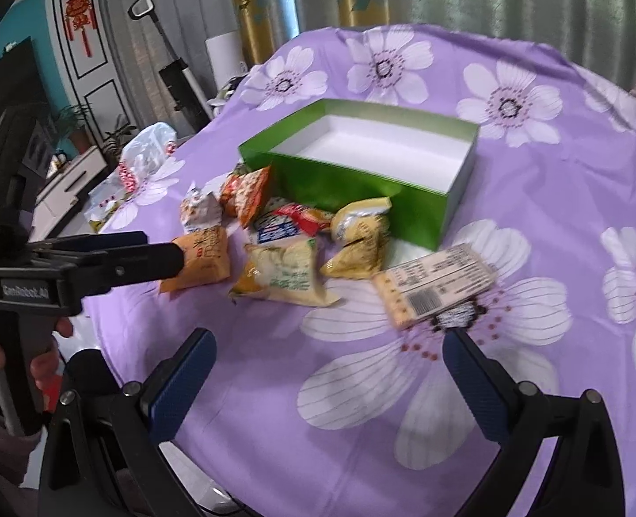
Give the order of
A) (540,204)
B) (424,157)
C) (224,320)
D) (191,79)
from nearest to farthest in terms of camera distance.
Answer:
(224,320) → (540,204) → (424,157) → (191,79)

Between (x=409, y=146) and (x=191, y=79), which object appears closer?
(x=409, y=146)

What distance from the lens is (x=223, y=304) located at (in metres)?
0.252

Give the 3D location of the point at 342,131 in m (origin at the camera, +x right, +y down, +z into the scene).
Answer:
(0.042, -0.227, 0.447)

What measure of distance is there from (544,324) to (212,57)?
1432mm

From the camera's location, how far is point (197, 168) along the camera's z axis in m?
0.459

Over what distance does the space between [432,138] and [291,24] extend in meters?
0.994

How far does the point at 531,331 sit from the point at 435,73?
556 mm

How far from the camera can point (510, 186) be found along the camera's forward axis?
0.964 ft

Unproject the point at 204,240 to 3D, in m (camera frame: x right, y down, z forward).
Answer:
(-0.124, -0.019, 0.279)

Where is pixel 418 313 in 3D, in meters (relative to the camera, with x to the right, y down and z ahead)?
(0.077, 0.043, 0.197)

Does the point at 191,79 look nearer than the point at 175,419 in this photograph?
No

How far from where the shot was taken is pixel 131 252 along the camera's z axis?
10.8 centimetres

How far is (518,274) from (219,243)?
0.315 m

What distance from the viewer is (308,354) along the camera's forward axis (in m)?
0.207

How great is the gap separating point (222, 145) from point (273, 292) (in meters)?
0.408

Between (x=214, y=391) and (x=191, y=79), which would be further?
(x=191, y=79)

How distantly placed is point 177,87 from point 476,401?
1.599 m

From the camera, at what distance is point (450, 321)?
20.2 centimetres

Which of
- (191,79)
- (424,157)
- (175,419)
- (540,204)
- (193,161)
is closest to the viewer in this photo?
(175,419)

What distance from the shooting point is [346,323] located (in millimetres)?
221

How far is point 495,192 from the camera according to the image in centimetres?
29.4

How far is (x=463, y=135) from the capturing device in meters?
0.318
